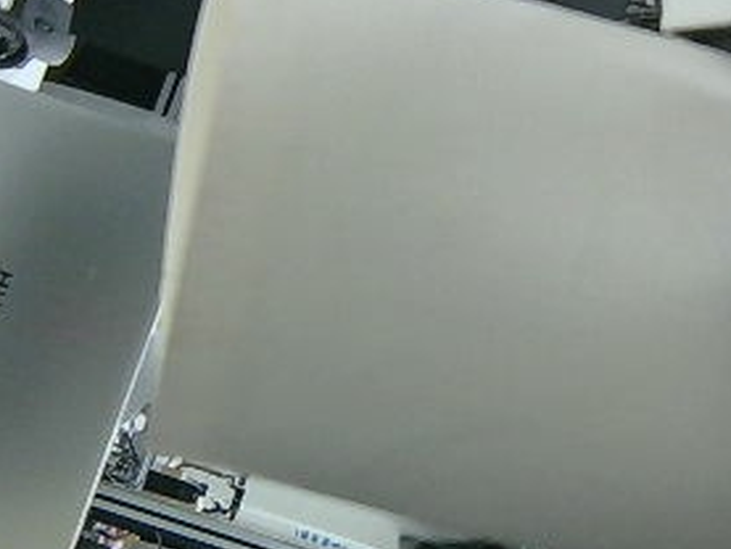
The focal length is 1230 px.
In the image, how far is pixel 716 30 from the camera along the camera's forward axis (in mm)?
117

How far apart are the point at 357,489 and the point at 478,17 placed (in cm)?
4.5

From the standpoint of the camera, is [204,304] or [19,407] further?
[19,407]

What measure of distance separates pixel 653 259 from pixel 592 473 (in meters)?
0.019

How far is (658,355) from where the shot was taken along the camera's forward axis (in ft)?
0.338

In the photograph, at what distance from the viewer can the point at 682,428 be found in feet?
0.339

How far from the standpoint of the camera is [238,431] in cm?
11.3

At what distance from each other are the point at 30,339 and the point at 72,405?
52 millimetres

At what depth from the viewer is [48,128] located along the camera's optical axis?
2.711 feet

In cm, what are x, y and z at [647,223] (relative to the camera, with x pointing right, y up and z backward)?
(2.4, 0.4, -10.4)

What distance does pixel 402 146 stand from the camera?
0.347ft

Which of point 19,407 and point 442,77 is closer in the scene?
point 442,77

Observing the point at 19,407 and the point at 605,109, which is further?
the point at 19,407

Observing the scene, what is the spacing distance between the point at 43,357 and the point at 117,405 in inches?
2.32

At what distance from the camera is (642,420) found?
4.09 inches

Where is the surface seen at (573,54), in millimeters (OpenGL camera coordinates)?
(18, 20, -107)

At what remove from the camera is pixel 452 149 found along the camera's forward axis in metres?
0.105

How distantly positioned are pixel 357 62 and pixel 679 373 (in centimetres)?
3.9

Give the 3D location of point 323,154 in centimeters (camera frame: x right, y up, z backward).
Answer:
(-0.4, 1.0, -10.6)

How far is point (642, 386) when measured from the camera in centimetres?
10.3
